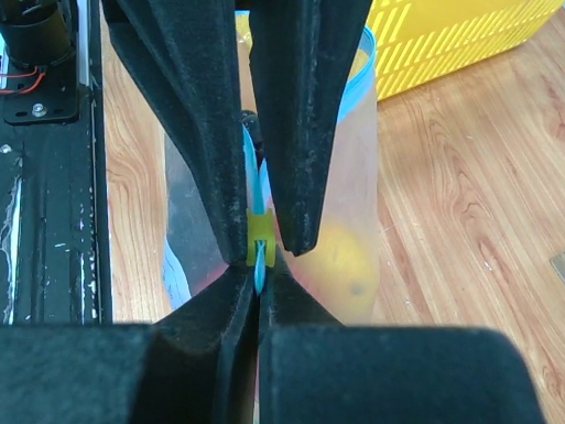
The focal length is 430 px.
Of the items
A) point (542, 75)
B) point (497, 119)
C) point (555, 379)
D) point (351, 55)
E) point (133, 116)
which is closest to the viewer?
point (351, 55)

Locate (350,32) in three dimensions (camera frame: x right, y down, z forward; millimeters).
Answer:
(14, -38, 88)

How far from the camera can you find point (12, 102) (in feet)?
1.409

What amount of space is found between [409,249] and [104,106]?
0.351 metres

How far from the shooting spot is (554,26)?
642mm

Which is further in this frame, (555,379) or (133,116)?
(133,116)

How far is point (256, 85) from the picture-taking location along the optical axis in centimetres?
12.5

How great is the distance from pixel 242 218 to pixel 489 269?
38.8 cm

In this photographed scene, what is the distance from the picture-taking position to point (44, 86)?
17.52 inches

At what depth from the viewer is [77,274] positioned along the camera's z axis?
36.5cm

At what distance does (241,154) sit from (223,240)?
0.024 metres

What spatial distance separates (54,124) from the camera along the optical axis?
43.2 cm

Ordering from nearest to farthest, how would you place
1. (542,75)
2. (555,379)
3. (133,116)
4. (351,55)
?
1. (351,55)
2. (555,379)
3. (133,116)
4. (542,75)

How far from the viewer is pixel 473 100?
537 mm

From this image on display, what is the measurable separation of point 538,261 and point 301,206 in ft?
1.378

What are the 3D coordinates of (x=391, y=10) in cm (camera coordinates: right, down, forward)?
(8.8, -16.2, 33.7)

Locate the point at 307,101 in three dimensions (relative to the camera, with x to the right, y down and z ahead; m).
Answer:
(0.006, -0.024, 0.093)

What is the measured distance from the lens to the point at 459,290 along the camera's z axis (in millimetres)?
406

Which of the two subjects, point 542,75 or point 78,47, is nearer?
point 78,47

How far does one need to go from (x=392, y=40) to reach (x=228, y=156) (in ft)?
1.121

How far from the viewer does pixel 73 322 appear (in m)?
0.356

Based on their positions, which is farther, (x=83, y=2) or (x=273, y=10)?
(x=83, y=2)

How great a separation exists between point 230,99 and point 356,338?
65 mm
